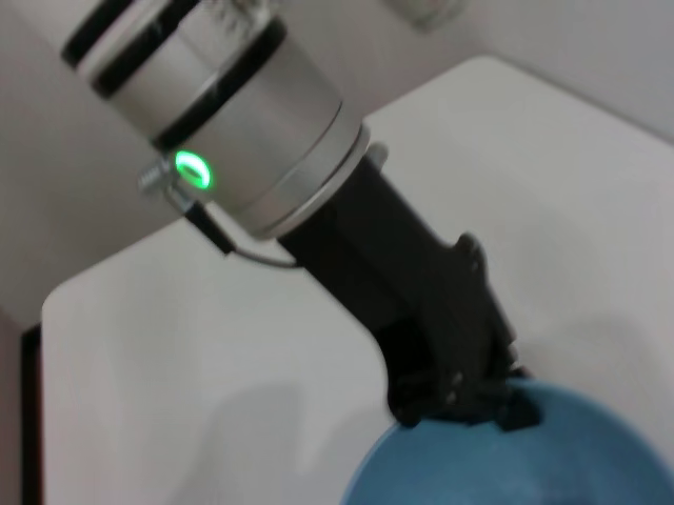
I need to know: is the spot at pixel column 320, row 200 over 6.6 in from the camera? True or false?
true
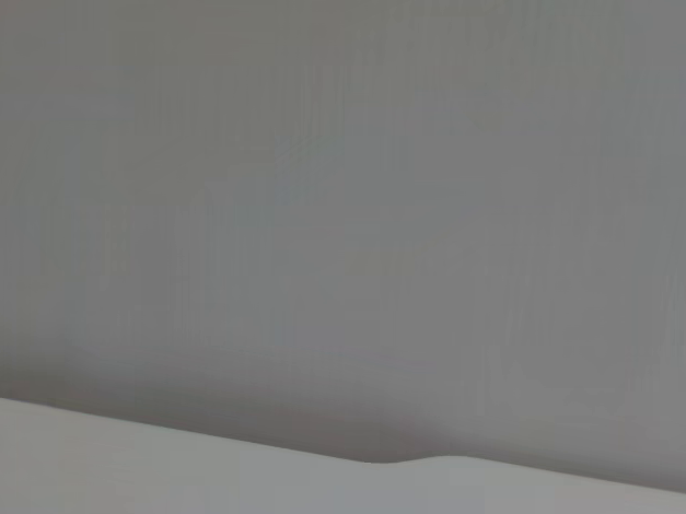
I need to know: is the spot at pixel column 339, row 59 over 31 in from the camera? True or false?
false
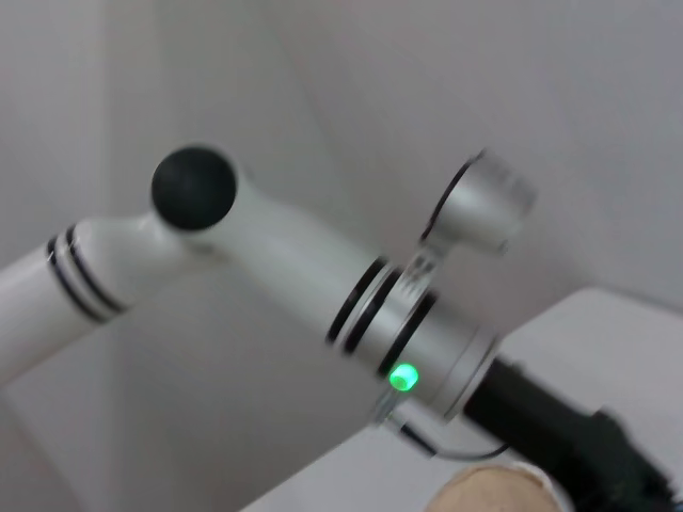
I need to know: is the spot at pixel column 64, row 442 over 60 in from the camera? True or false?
false
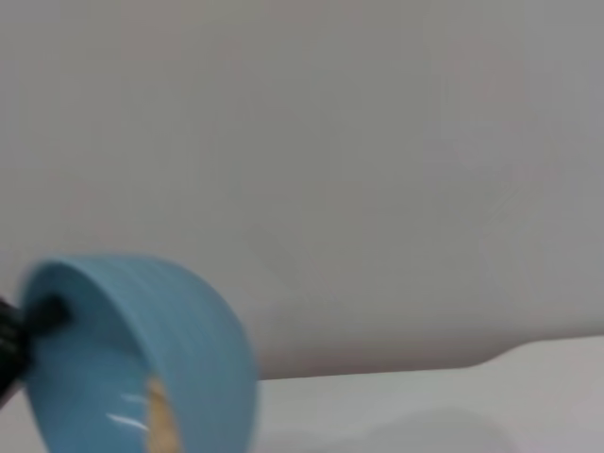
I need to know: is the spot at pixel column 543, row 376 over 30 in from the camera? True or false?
false
